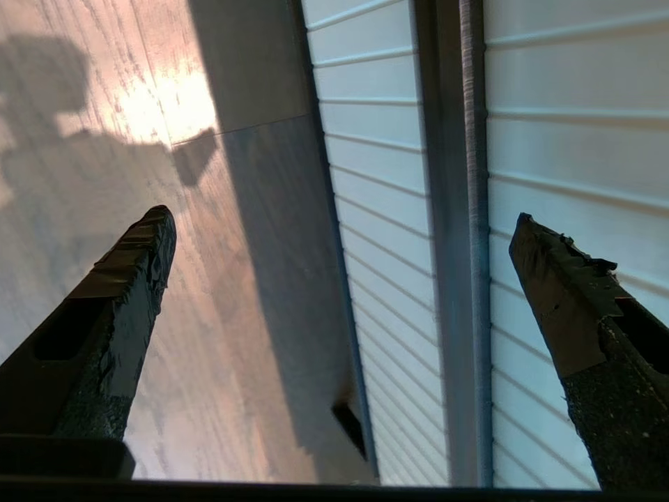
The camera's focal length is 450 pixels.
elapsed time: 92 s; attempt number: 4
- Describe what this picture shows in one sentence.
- Two black, tape-wrapped gripper fingers are seen in front of white ridged panels with a dark strip between them, beside a wood-look floor with shadows and a bright patch of light.
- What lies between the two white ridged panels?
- A dark vertical strip
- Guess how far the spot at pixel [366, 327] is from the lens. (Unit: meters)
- 0.333 m
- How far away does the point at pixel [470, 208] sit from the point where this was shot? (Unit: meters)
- 0.159 m
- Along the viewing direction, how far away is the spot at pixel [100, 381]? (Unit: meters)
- 0.077 m
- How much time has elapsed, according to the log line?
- The elapsed time is 92 s.
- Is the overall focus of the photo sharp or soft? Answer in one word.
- Soft
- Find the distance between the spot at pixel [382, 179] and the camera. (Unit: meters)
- 0.240 m
